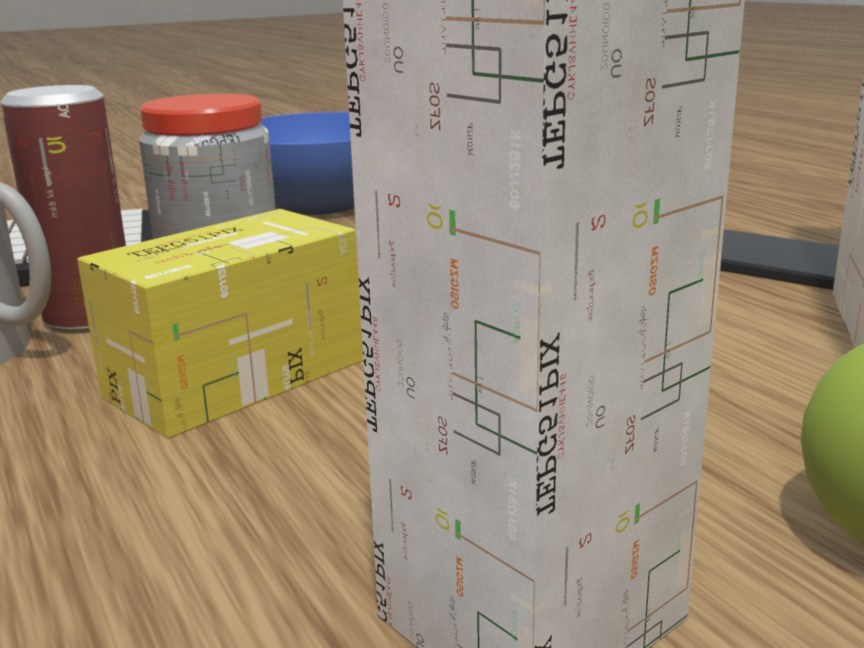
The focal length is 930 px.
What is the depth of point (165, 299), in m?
0.398
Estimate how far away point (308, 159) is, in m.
0.716
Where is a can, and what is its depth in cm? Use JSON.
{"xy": [66, 185], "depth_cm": 50.6}
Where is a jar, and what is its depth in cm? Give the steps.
Pixel: (204, 161)
Edge pixels: (144, 170), (269, 153)
Span in pixels = √((269 - 144)² + (170 - 153)²) = 126 px
Actual span ≈ 7.6 cm
Distance from the camera = focal length × actual span / span in pixels = 930 × 7.6 / 126 = 56.1 cm
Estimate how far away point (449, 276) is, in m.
0.228
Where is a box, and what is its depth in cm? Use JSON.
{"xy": [222, 316], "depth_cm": 42.1}
